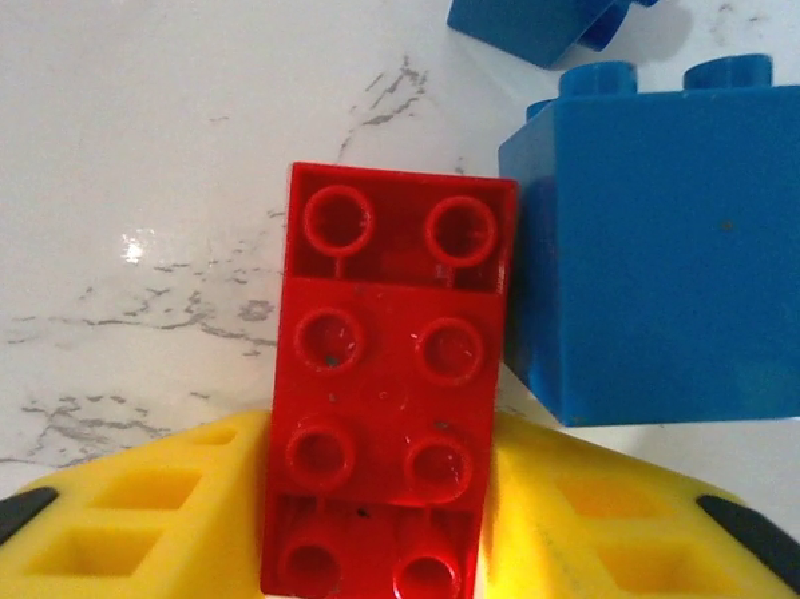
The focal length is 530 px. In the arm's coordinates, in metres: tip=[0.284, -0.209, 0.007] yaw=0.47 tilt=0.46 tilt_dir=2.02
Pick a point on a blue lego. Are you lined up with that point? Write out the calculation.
Blue lego: pixel (656, 304)
Going straight down, the gripper lands at: (375, 438)
Gap right in the picture ≈ 0.032 m
Gap up in the picture ≈ 0.028 m
Picture right, in the arm's axes = (cos(yaw), sin(yaw)) = (cos(0.47), sin(0.47)) = (0.892, 0.453)
Picture up, in the arm's axes = (-sin(yaw), cos(yaw)) = (-0.453, 0.892)
Move = gap right × picture right + gap up × picture up = 0.032 × (0.892, 0.453) + 0.028 × (-0.453, 0.892) = (0.016, 0.039) m
Goal = tip + move = (0.284, -0.209) + (0.016, 0.039) = (0.300, -0.170) m
Length of the move = √(0.016² + 0.039²) = 0.042 m
Lined up (within 0.02 m)? 0.042 ≥ 0.02, so no
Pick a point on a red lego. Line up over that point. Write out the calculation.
Red lego: pixel (400, 257)
Going straight down, the gripper lands at: (375, 438)
Gap right in the picture ≈ 0.003 m
Gap up in the picture ≈ 0.033 m
Picture right, in the arm's axes = (cos(yaw), sin(yaw)) = (cos(0.47), sin(0.47)) = (0.892, 0.453)
Picture up, in the arm's axes = (-sin(yaw), cos(yaw)) = (-0.453, 0.892)
Move = gap right × picture right + gap up × picture up = 0.003 × (0.892, 0.453) + 0.033 × (-0.453, 0.892) = (-0.012, 0.031) m
Goal = tip + move = (0.284, -0.209) + (-0.012, 0.031) = (0.272, -0.178) m
Length of the move = √((-0.012)² + 0.031²) = 0.033 m
Lined up already (within 0.02 m)? 0.033 ≥ 0.02, so no
